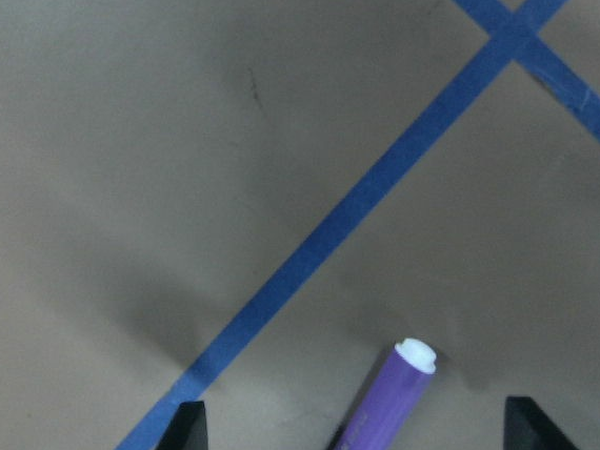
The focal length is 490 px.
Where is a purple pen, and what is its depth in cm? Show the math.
Position in the image: (401, 381)
Edge pixels: (358, 407), (397, 432)
Size in the image = sqrt((397 - 358)^2 + (432 - 407)^2) = 46 px
Actual size ≈ 1.6 cm
Depth = focal length * actual size / size in the image = 490 * 1.6 / 46 = 17.0 cm
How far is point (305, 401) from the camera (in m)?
0.177
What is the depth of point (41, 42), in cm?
16.2
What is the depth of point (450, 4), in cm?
15.8
